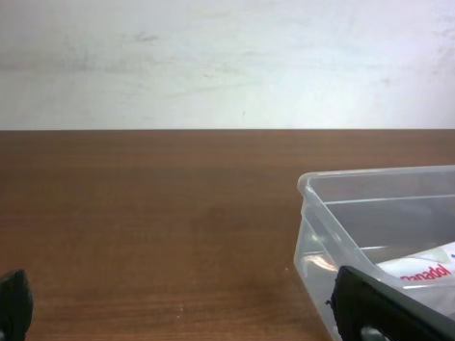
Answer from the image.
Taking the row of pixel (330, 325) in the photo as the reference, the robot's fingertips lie above it.
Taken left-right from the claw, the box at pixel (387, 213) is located 23 centimetres to the right.
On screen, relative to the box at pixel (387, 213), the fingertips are lower.
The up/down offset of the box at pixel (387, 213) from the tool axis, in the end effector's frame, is 12 centimetres down.
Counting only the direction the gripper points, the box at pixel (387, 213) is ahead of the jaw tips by 22 centimetres.
